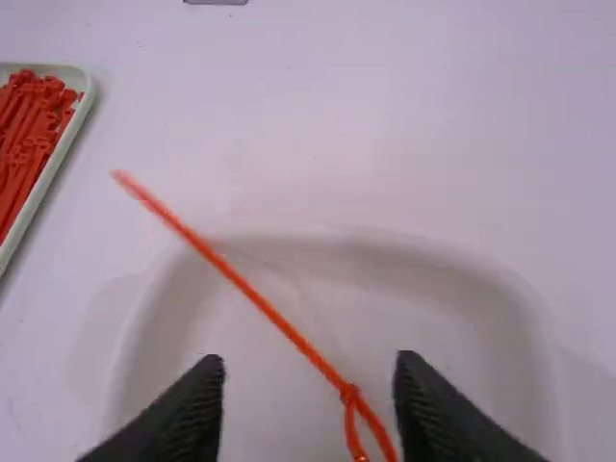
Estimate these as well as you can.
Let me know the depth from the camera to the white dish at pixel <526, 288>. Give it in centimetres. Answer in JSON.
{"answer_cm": 20.5}
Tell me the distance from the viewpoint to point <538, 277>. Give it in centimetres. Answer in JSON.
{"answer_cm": 20.6}
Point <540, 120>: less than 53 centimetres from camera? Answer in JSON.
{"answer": true}
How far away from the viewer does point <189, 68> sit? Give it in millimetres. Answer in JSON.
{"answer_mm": 307}
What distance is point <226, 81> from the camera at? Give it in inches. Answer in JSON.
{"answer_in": 11.7}
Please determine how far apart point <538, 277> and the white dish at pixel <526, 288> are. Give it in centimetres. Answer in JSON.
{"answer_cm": 1.0}
